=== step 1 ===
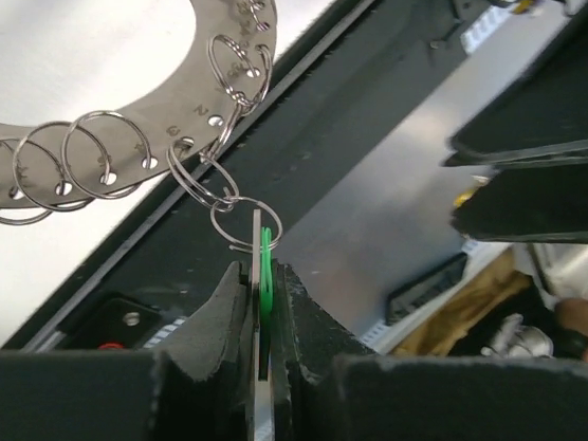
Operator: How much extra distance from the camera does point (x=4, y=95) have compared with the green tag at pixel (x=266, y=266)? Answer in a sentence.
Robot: Point (x=4, y=95) is 155 mm farther back.
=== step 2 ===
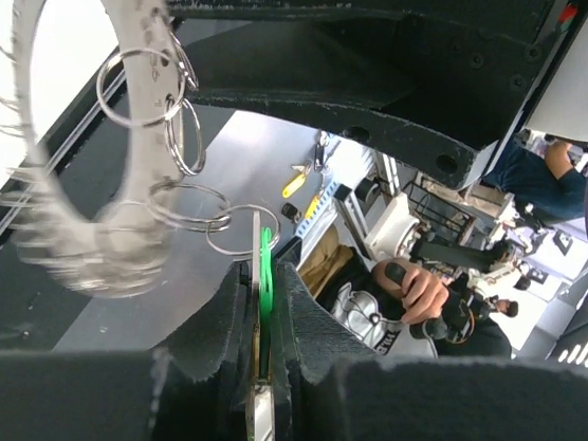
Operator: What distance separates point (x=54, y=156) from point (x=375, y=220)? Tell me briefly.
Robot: Just about 807 mm.
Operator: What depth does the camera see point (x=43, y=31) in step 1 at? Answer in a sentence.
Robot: It's roughly 269 mm from the lens.
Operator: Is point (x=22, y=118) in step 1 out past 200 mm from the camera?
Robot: yes
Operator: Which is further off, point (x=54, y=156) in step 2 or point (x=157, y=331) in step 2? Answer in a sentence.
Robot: My answer is point (x=157, y=331) in step 2.
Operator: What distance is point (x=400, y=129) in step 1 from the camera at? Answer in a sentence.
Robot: The camera is 491 mm from point (x=400, y=129) in step 1.
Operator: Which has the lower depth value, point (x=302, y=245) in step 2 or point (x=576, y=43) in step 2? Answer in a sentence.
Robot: The nearer one is point (x=576, y=43) in step 2.
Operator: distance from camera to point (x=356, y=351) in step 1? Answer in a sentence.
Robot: I'd estimate 80 mm.
